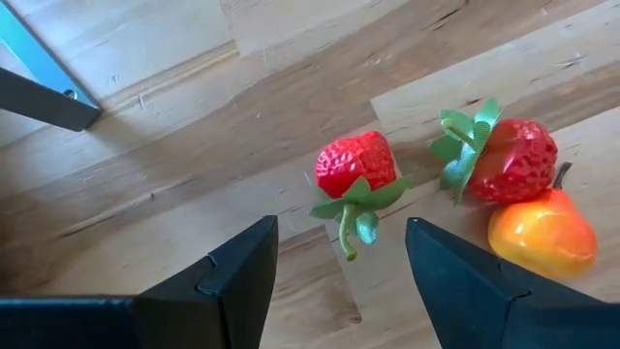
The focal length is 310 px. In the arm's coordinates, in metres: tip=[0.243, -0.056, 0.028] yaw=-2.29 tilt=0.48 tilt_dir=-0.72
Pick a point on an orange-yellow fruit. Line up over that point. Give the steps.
Orange-yellow fruit: at (541, 234)
Where the gripper would land: (340, 231)
Error right in the image ≈ 0.065 m
Error up in the image ≈ -0.001 m
Image right, in the arm's axes = (cos(yaw), sin(yaw)) = (cos(-2.29), sin(-2.29)) = (-0.659, -0.752)
Image up, in the arm's axes = (-sin(yaw), cos(yaw)) = (0.752, -0.659)
Move = error right · image right + error up · image up = 0.065 · (-0.659, -0.752) + (-0.001) · (0.752, -0.659) = (-0.044, -0.048) m
Target = tip + move = (0.243, -0.056) + (-0.044, -0.048) = (0.199, -0.104) m
Distance to move = √((-0.044)² + (-0.048)²) = 0.065 m
Lined up before the move (within 0.02 m)? 0.065 ≥ 0.02, so no
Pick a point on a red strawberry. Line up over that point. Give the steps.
Red strawberry: at (356, 166)
Where the gripper would land: (340, 231)
Error right in the image ≈ 0.006 m
Error up in the image ≈ 0.022 m
Image right, in the arm's axes = (cos(yaw), sin(yaw)) = (cos(-2.29), sin(-2.29)) = (-0.659, -0.752)
Image up, in the arm's axes = (-sin(yaw), cos(yaw)) = (0.752, -0.659)
Move = error right · image right + error up · image up = 0.006 · (-0.659, -0.752) + 0.022 · (0.752, -0.659) = (0.013, -0.019) m
Target = tip + move = (0.243, -0.056) + (0.013, -0.019) = (0.256, -0.075) m
Distance to move = √(0.013² + (-0.019)²) = 0.023 m
Lined up before the move (within 0.02 m)? 0.023 ≥ 0.02, so no
